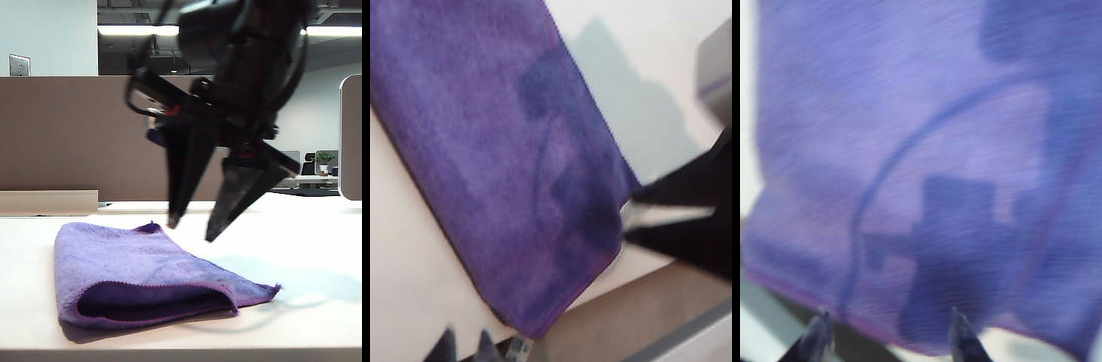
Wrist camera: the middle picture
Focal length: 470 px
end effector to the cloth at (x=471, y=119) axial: 7.9 inches
